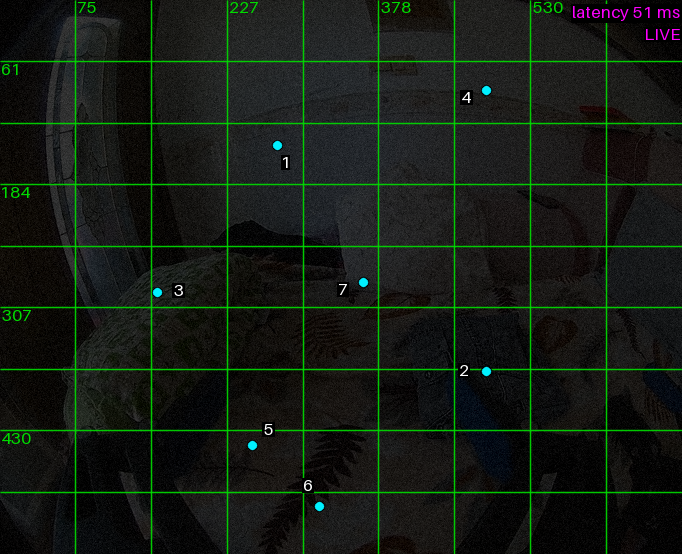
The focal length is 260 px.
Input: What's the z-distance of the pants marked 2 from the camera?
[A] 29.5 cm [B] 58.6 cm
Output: A
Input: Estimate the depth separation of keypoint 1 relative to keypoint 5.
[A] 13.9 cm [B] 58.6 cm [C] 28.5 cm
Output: B
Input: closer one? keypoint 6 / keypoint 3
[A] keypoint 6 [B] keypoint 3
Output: A
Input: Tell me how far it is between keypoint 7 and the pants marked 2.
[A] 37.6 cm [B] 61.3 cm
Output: A
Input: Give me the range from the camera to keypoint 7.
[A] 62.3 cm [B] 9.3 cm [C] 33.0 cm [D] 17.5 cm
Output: A
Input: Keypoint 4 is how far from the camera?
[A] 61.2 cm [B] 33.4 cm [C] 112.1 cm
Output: A
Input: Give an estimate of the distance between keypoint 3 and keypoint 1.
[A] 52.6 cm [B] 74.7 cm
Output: B
